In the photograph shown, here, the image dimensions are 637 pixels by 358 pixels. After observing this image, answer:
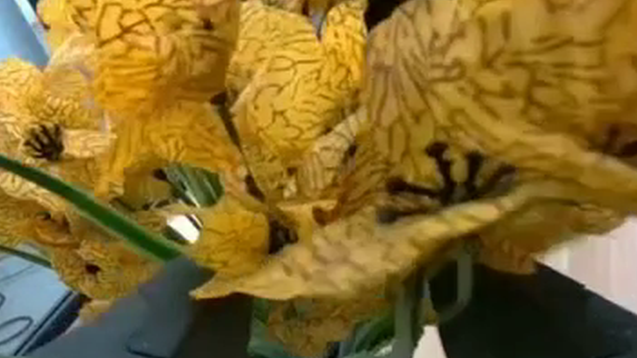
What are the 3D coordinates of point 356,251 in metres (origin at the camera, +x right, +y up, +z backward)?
(0.004, -0.009, -0.073)

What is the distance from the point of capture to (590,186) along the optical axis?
64 millimetres

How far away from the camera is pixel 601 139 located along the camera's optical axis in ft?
0.211

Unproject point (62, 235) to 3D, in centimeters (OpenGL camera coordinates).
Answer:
(-7.1, -1.5, -16.0)

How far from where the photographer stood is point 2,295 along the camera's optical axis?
2.550 metres

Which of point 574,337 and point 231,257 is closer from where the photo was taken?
point 574,337

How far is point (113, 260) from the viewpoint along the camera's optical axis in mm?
159

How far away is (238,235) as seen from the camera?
0.285 ft

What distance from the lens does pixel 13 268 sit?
273.1cm

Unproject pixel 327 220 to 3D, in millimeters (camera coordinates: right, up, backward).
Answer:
(1, -6, -81)

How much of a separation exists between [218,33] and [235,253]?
32 mm

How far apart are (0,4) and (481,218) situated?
6251 mm

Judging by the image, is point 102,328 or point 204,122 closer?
point 102,328

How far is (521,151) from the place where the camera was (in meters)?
0.064

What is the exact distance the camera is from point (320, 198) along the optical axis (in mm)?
84

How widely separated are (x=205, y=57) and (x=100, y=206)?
5.7cm

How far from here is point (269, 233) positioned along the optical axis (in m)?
0.087
